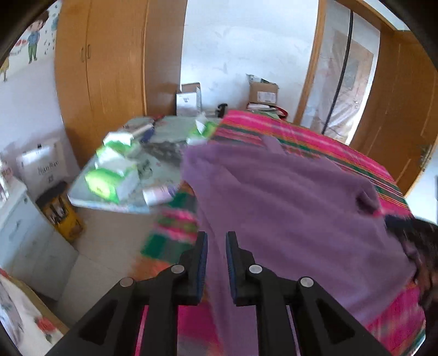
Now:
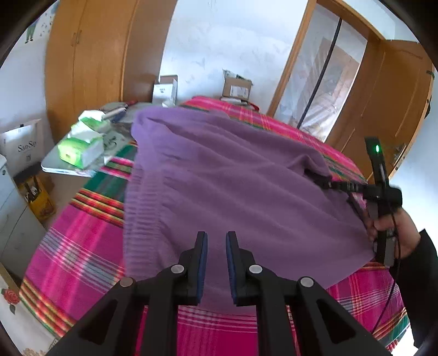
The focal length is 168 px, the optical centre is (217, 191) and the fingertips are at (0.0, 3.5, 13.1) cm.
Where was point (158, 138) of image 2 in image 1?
[224, 188]
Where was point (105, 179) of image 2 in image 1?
[168, 242]
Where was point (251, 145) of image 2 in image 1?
[315, 187]
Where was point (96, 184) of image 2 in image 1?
[158, 248]
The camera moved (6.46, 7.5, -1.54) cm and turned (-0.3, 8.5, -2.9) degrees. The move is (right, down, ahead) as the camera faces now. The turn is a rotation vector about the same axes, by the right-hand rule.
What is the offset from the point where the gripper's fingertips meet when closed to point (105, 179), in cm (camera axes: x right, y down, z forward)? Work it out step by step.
Match in image 1: (168, 242)
Lens distortion: too large to triangulate
Depth by eye ≈ 19.3 cm
Right of the camera ≈ -15.2 cm
Down from the camera ≈ -1.7 cm
From the fingertips = (right, down, depth) − fingertips = (-15.2, -1.7, 19.3) − (0.0, 3.5, 13.1) = (-15.2, -5.2, 6.2) cm
If I closed now, would that point be between the fingertips? no
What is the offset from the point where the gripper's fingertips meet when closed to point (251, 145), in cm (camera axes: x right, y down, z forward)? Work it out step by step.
Match in image 1: (315, 187)
Lens distortion: significant, but it mostly cancels in the depth
Without the rotation = (315, 187) rotated by (0.3, -8.5, 2.9) degrees = (284, 190)
Disparity in y = 190 − 145 = 45 px
Pixels from centre = 190 − 191 = -1 px
Depth = (focal length × move down − pixels from centre × move ahead) / disparity = (168 × 7.5 − (-1) × (-1.54)) / 45 = (1260 − 1.54) / 45 = 1258.46 / 45 = 28.0 cm
Right of the camera ≈ 6.0 cm
Down from the camera ≈ -8.0 cm
From the fingertips = (right, down, depth) − fingertips = (6.0, -8.0, 28.0) − (0.0, 3.5, 13.1) = (6.0, -11.5, 14.9) cm
If I closed now, would that point be between the fingertips? no
